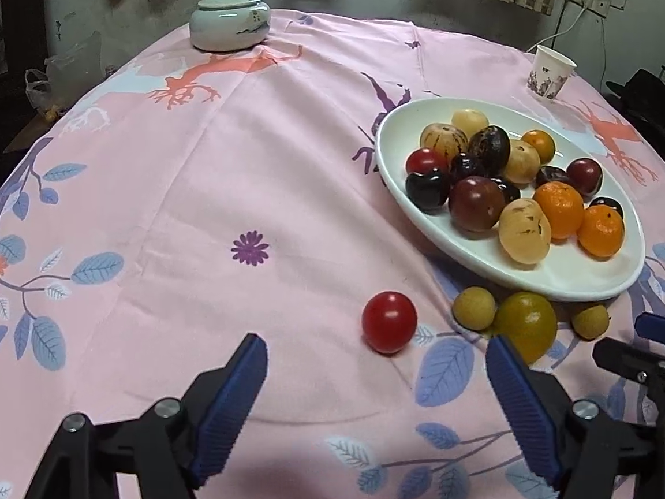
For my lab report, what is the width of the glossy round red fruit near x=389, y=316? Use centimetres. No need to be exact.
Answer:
About 3 cm across.
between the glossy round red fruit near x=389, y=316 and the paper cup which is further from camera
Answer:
Looks like the paper cup.
